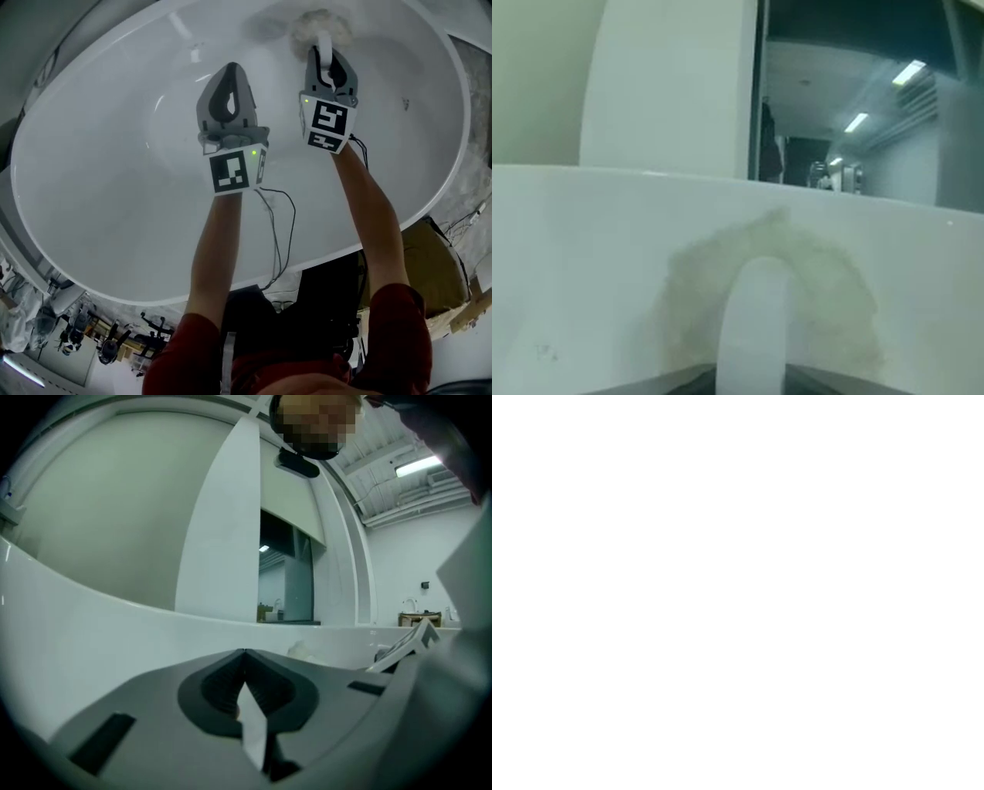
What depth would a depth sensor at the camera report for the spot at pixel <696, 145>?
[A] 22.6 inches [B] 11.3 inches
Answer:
[B] 11.3 inches
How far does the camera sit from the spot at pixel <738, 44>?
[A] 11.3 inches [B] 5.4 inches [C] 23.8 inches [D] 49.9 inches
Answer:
[A] 11.3 inches
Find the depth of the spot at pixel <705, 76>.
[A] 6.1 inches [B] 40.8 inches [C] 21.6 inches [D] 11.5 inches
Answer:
[D] 11.5 inches
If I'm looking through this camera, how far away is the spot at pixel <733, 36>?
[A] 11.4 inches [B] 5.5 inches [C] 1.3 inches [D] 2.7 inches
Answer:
[A] 11.4 inches
